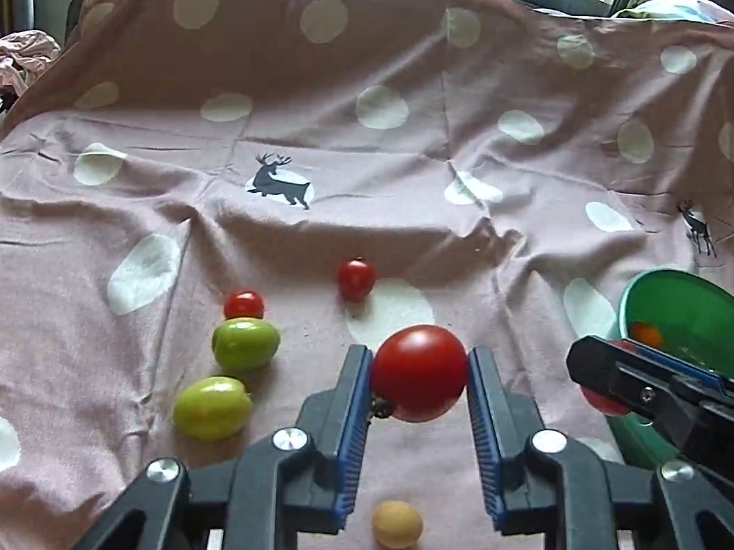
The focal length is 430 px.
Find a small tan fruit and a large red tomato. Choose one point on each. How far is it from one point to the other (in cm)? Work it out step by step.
Small tan fruit: pixel (398, 524), depth ≈ 18.1 cm
Large red tomato: pixel (419, 386), depth ≈ 10.5 cm
Difference across the image ≈ 10.1 cm
Depth difference = 18.1 − 10.5 = 7.6 cm
Straight-line distance = √(difference across the image² + depth difference²) = √(10.1² + 7.6²) = 12.6 cm
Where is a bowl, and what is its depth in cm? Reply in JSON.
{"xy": [702, 312], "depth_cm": 33.1}
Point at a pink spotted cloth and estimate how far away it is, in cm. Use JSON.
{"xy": [283, 186], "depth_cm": 39.0}
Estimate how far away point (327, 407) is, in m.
0.09
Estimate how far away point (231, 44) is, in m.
0.48
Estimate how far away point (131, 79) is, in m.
0.44
